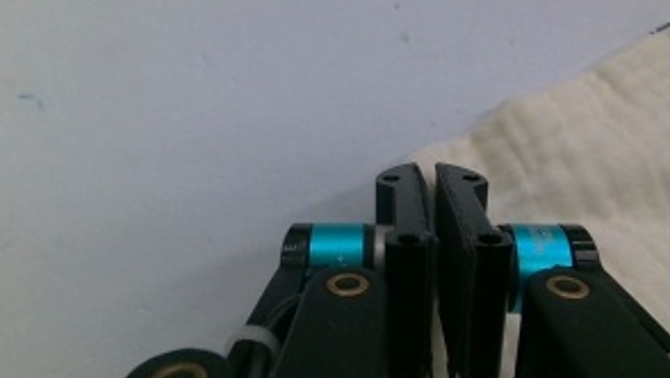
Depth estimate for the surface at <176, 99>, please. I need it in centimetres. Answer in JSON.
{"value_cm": 12.9}
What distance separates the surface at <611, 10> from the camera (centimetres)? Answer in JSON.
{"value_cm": 15.2}
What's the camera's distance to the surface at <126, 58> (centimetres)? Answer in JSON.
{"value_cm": 13.4}
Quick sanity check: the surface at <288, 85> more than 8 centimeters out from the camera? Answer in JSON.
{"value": true}
